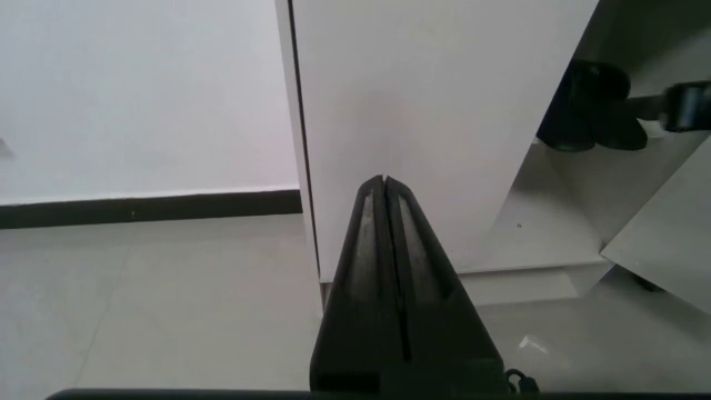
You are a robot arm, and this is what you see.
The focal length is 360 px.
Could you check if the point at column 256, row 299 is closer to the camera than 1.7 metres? Yep
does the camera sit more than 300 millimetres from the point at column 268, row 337 Yep
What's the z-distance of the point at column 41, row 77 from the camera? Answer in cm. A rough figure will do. The camera is 61 centimetres from the point at column 41, row 77.
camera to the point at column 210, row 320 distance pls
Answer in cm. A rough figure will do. Around 71 centimetres.
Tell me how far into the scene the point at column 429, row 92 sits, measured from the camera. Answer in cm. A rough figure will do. Roughly 36 centimetres from the viewpoint.
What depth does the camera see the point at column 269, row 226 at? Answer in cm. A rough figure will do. I'd say 84 centimetres.
